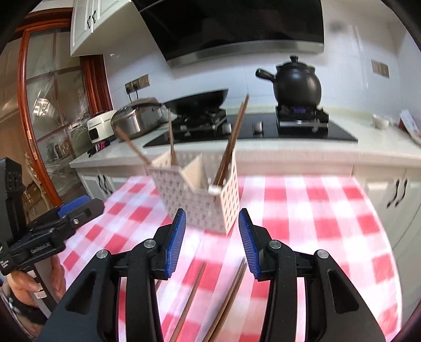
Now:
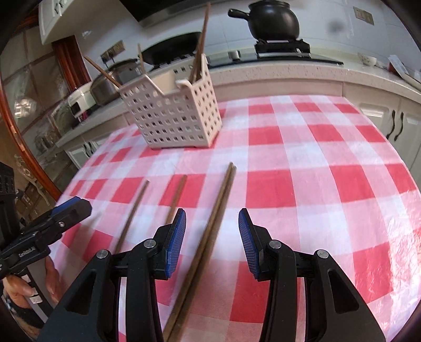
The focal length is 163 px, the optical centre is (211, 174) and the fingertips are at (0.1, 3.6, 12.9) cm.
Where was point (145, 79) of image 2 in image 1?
[177, 170]
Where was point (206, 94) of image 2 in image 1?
[231, 191]
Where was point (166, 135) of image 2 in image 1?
[189, 215]
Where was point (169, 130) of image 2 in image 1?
[193, 213]
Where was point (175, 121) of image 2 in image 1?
[200, 209]
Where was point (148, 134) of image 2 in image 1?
[171, 208]
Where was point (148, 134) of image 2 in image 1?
[172, 208]
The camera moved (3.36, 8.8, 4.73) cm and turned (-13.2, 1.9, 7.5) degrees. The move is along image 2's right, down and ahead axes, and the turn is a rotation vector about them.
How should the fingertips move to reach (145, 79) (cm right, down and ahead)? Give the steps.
Match in image 1: (177, 170)
Lens distortion: too large to triangulate
Depth ≈ 20.1 cm
Right of the camera ≈ -10.1 cm
Down from the camera ≈ -14.4 cm
Offset = (right, down, depth) - fingertips = (-10.1, -14.4, 20.1) - (0.1, 3.6, 12.9) = (-10.2, -18.0, 7.2) cm
Between the fingers? no
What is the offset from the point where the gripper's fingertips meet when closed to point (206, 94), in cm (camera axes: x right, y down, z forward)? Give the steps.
Match in image 1: (231, 191)
Lens distortion: too large to triangulate
Depth ≈ 24.6 cm
Right of the camera ≈ -0.8 cm
Down from the camera ≈ -13.1 cm
Offset = (right, down, depth) - fingertips = (-0.8, -13.1, 24.6) - (0.1, 3.6, 12.9) = (-0.9, -16.7, 11.7) cm
Between the fingers? no
